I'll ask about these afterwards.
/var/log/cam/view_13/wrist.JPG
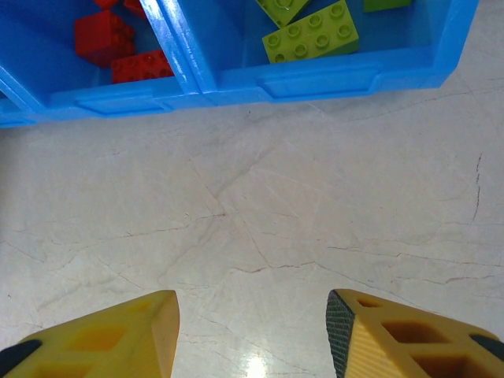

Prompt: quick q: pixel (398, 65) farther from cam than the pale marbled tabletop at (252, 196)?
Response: No.

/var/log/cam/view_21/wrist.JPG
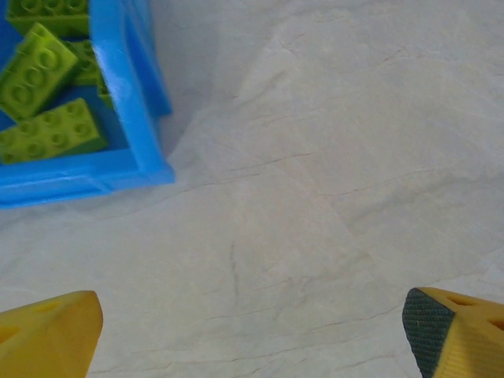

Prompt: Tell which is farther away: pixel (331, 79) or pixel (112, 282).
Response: pixel (331, 79)

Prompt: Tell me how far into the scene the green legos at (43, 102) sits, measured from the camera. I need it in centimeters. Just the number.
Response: 21.5

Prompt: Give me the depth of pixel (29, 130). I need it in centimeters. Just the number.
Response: 20.6

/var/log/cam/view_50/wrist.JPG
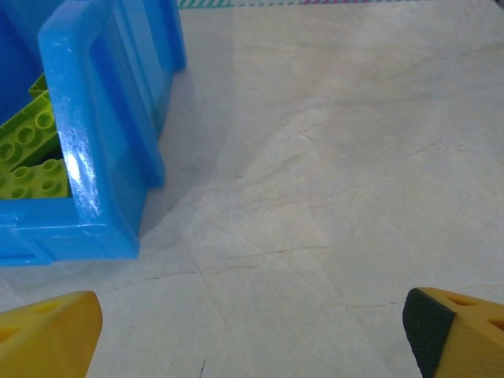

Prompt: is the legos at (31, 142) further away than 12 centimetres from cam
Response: Yes.

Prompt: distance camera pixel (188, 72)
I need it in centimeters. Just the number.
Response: 28.3

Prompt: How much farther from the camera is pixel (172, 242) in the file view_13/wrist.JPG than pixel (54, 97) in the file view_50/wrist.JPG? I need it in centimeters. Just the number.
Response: 17.3

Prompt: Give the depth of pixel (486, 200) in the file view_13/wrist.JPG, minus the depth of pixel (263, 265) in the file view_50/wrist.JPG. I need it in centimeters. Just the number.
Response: 4.0

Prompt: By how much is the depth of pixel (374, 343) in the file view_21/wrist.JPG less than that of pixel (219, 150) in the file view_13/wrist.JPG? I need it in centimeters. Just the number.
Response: 6.7

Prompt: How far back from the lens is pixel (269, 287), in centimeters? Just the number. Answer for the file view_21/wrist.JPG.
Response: 20.6

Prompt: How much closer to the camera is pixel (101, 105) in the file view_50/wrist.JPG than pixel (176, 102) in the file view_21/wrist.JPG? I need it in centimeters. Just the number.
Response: 10.0

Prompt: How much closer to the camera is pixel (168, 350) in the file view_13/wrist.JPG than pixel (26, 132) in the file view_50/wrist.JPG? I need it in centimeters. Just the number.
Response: 12.3

